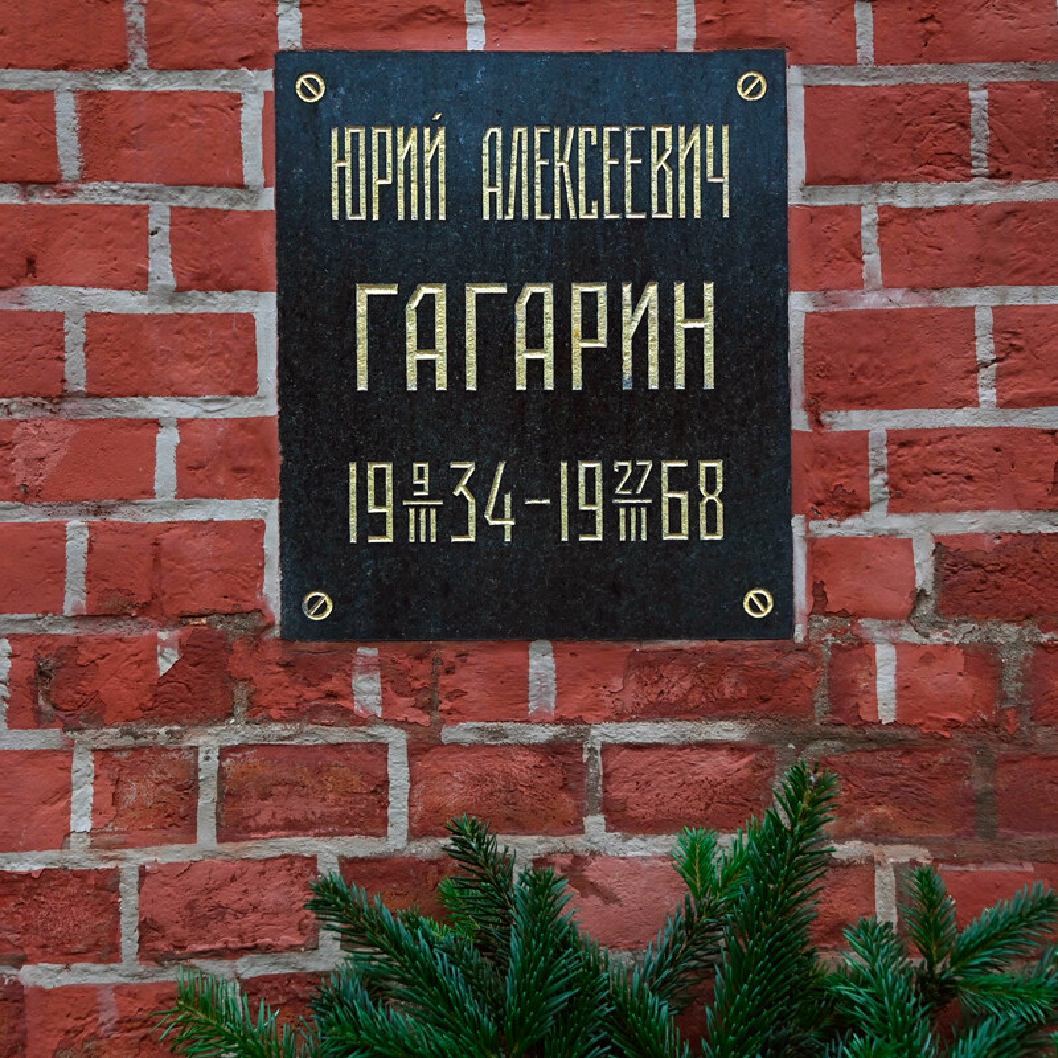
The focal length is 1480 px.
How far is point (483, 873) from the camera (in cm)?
129.9
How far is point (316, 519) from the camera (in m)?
1.446
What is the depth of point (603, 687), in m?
1.441
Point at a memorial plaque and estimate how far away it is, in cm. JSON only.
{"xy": [532, 347], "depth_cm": 144.9}
